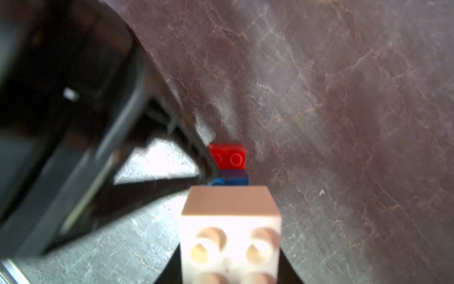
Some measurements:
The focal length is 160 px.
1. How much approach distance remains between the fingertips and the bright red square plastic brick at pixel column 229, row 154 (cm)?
around 4.5 centimetres
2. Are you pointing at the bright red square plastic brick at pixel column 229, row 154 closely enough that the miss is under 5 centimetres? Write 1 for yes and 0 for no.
1
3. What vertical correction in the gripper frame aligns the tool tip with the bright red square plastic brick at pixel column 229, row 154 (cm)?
up by 2.2 centimetres
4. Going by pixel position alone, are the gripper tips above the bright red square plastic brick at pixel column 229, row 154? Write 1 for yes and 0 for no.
0
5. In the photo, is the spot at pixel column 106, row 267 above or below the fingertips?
below
